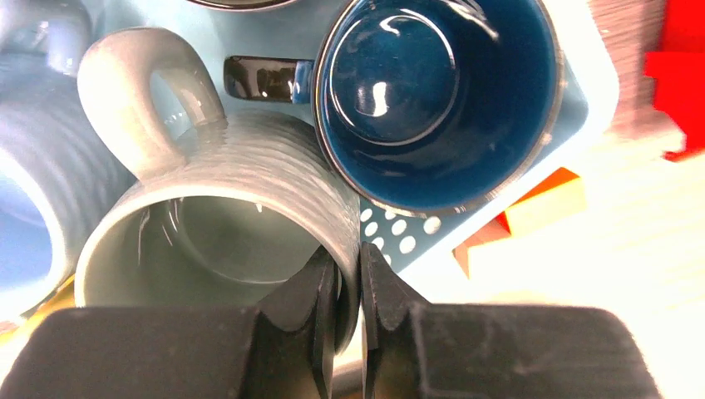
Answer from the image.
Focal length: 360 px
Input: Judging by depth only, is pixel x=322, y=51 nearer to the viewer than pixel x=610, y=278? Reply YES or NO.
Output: YES
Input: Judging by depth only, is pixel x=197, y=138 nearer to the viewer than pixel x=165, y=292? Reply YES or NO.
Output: YES
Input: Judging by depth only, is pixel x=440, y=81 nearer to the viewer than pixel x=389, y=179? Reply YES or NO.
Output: NO
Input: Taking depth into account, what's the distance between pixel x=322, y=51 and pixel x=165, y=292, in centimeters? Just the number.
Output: 11.6
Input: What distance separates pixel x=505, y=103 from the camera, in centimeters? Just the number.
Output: 15.3
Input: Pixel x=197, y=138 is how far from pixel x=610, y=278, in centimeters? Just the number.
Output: 32.4
